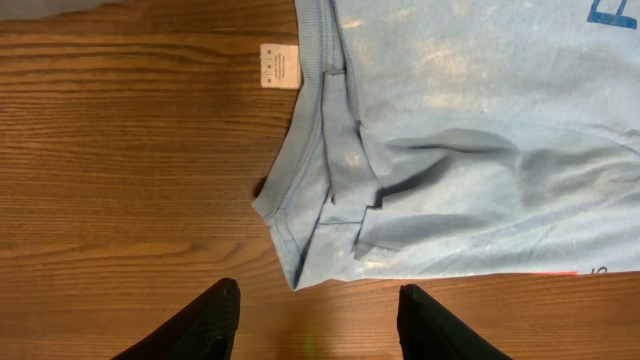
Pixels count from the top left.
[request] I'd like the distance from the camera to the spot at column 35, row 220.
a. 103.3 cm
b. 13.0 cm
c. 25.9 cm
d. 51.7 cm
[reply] c
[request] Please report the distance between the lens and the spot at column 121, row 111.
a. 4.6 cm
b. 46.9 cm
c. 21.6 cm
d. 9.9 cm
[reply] c
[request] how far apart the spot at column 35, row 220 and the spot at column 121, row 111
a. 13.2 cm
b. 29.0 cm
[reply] a
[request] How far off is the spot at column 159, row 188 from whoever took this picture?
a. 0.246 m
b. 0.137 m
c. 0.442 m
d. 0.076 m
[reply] a
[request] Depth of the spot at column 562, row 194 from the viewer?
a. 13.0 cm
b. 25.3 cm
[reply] b
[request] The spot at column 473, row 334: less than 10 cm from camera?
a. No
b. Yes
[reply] b
